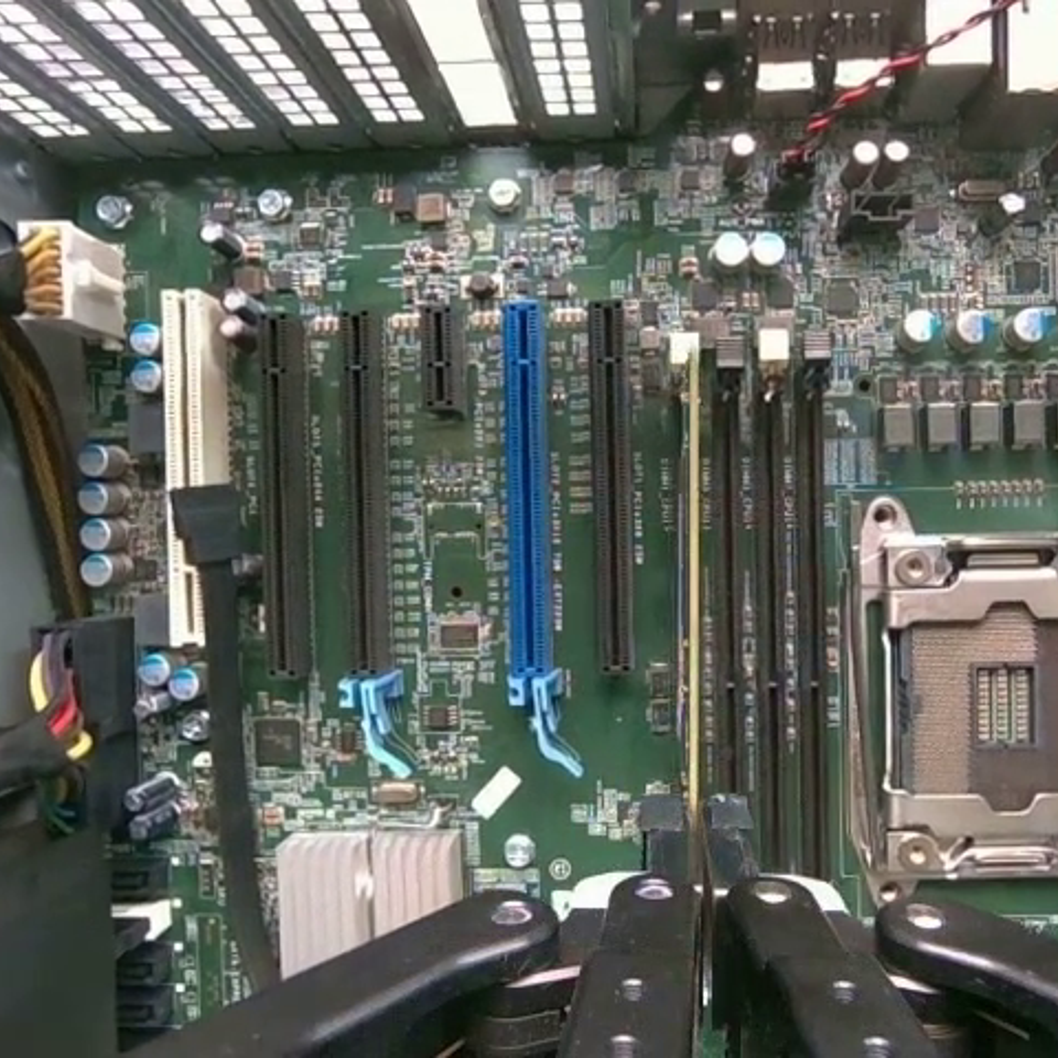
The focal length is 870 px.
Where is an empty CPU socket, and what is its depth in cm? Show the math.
Location: (1008, 706)
Edges: (1004, 535), (1008, 879)
Apparent size = sqrt((1008 - 1004)^2 + (879 - 535)^2) = 344 px
Actual size ≈ 8.4 cm
Depth = focal length * actual size / apparent size = 870 * 8.4 / 344 = 21.2 cm
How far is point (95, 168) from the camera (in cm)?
22.0
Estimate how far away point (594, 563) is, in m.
0.218
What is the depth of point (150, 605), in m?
0.219
